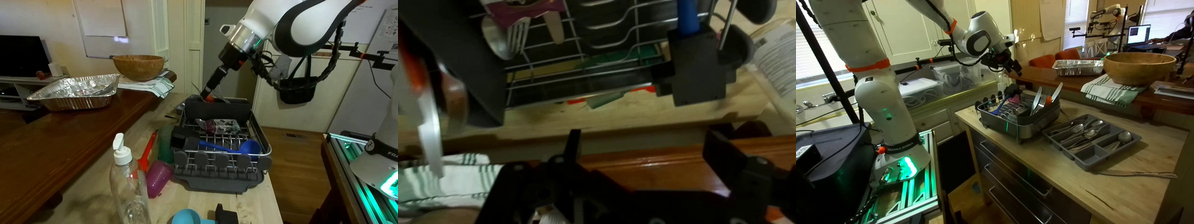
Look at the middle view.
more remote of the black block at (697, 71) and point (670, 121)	point (670, 121)
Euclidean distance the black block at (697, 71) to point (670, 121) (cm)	38.6
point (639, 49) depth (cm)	36.2
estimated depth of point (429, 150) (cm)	25.2
